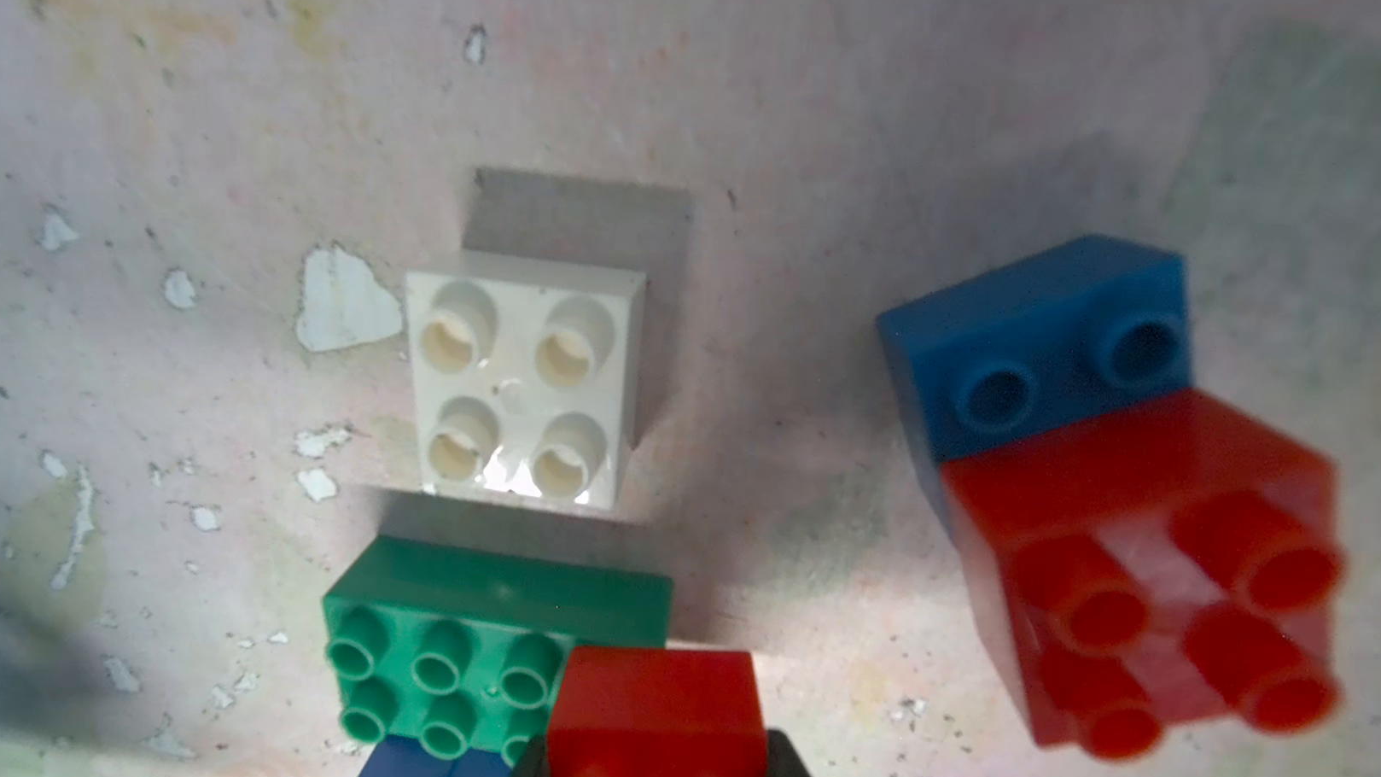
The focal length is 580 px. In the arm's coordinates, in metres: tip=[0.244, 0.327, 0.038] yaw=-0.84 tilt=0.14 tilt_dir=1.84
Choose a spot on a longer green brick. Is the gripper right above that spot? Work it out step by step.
Longer green brick: at (471, 660)
Where the gripper would land: (642, 750)
Gap right in the picture ≈ -0.034 m
Gap up in the picture ≈ 0.001 m
Picture right, in the arm's axes = (cos(yaw), sin(yaw)) = (cos(-0.84), sin(-0.84)) = (0.667, -0.745)
Picture up, in the arm's axes = (-sin(yaw), cos(yaw)) = (0.745, 0.667)
Move = gap right × picture right + gap up × picture up = -0.034 × (0.667, -0.745) + 0.001 × (0.745, 0.667) = (-0.022, 0.026) m
Target = tip + move = (0.244, 0.327) + (-0.022, 0.026) = (0.222, 0.353) m
Distance to move = √((-0.022)² + 0.026²) = 0.034 m
Lined up (within 0.02 m)? 0.034 ≥ 0.02, so no
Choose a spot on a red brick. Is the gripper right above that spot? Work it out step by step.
Red brick: at (655, 718)
Where the gripper would land: (642, 750)
Gap right in the picture ≈ 0.003 m
Gap up in the picture ≈ 0.012 m
Picture right, in the arm's axes = (cos(yaw), sin(yaw)) = (cos(-0.84), sin(-0.84)) = (0.667, -0.745)
Picture up, in the arm's axes = (-sin(yaw), cos(yaw)) = (0.745, 0.667)
Move = gap right × picture right + gap up × picture up = 0.003 × (0.667, -0.745) + 0.012 × (0.745, 0.667) = (0.011, 0.006) m
Target = tip + move = (0.244, 0.327) + (0.011, 0.006) = (0.255, 0.333) m
Distance to move = √(0.011² + 0.006²) = 0.013 m
Lined up (within 0.02 m)? 0.013 < 0.02, so yes
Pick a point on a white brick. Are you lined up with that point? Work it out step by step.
White brick: at (525, 380)
Where the gripper would land: (642, 750)
Gap right in the picture ≈ -0.019 m
Gap up in the picture ≈ 0.056 m
Picture right, in the arm's axes = (cos(yaw), sin(yaw)) = (cos(-0.84), sin(-0.84)) = (0.667, -0.745)
Picture up, in the arm's axes = (-sin(yaw), cos(yaw)) = (0.745, 0.667)
Move = gap right × picture right + gap up × picture up = -0.019 × (0.667, -0.745) + 0.056 × (0.745, 0.667) = (0.029, 0.052) m
Target = tip + move = (0.244, 0.327) + (0.029, 0.052) = (0.273, 0.379) m
Distance to move = √(0.029² + 0.052²) = 0.060 m
Lined up (within 0.02 m)? 0.060 ≥ 0.02, so no
